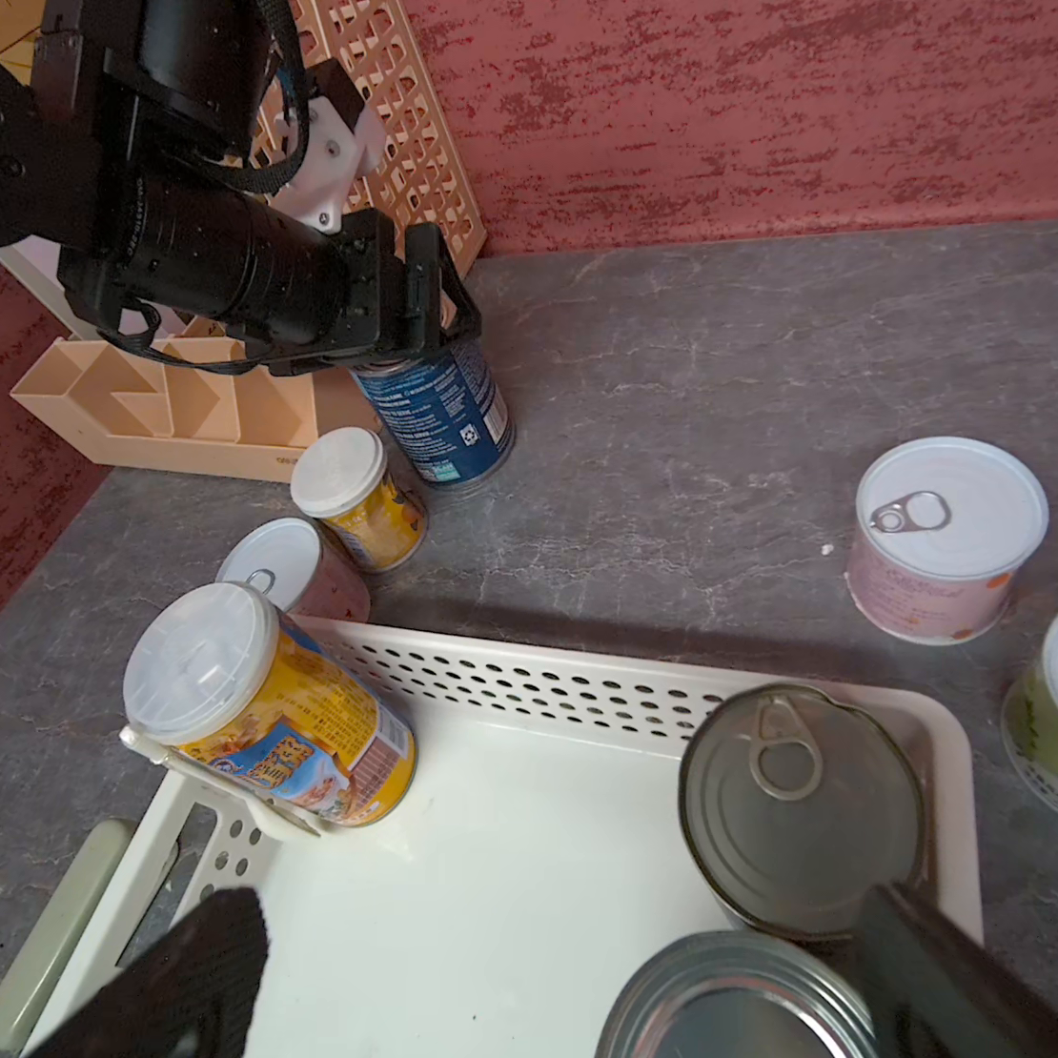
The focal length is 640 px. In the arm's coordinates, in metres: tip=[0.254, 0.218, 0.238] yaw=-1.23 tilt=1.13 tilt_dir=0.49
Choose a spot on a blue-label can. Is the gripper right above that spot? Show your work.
Blue-label can: pixel (744, 1051)
Spot straight below the gripper: (677, 1000)
Offset right in the image ≈ 0.016 m
Offset up in the image ≈ -0.011 m
Image right, in the arm's axes = (cos(yaw), sin(yaw)) = (cos(-1.23), sin(-1.23)) = (0.334, -0.942)
Image up, in the arm's axes = (-sin(yaw), cos(yaw)) = (0.942, 0.334)
Move = offset right · image right + offset up · image up = 0.016 · (0.334, -0.942) + (-0.011) · (0.942, 0.334) = (-0.005, -0.019) m
Goal = tip + move = (0.254, 0.218) + (-0.005, -0.019) = (0.249, 0.199) m
Length of the move = √((-0.005)² + (-0.019)²) = 0.01965 m
Lined up (within 0.02 m)? 0.01965 < 0.02, so yes
